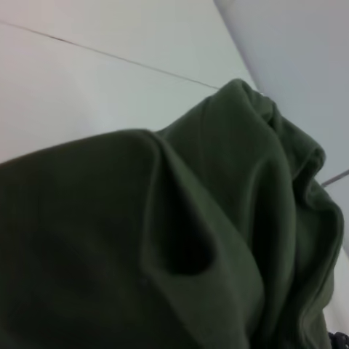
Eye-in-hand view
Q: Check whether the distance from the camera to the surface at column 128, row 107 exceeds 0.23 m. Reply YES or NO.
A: YES.
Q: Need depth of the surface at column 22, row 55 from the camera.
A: The surface at column 22, row 55 is at a depth of 0.361 m.
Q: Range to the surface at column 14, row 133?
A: The depth of the surface at column 14, row 133 is 0.312 m.
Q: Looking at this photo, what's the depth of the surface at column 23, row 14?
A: Seen from the camera, the surface at column 23, row 14 lies at a depth of 0.390 m.
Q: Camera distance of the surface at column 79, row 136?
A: The surface at column 79, row 136 appears at a camera distance of 0.362 m.
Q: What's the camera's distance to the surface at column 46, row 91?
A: In camera coordinates, the surface at column 46, row 91 has a depth of 0.360 m.
